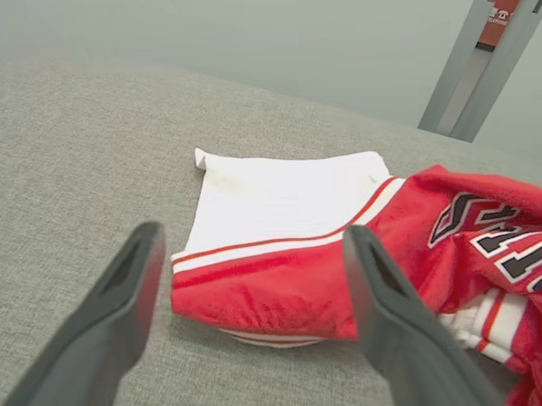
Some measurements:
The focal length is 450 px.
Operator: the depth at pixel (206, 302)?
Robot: 19.0 centimetres.
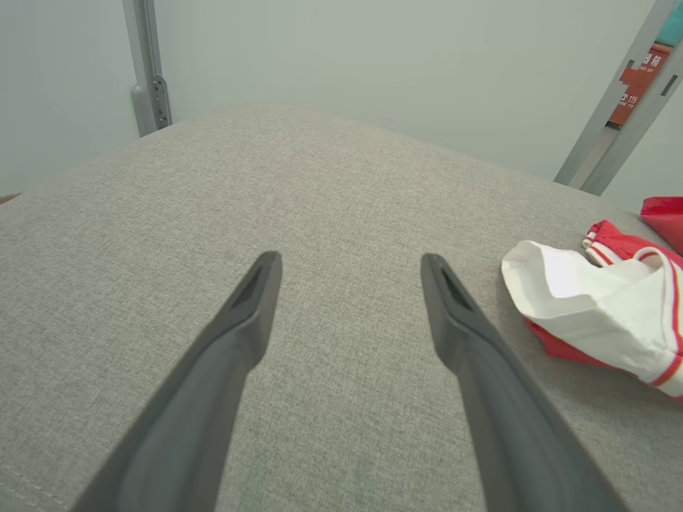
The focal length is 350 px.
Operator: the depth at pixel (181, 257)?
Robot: 23.5 centimetres.
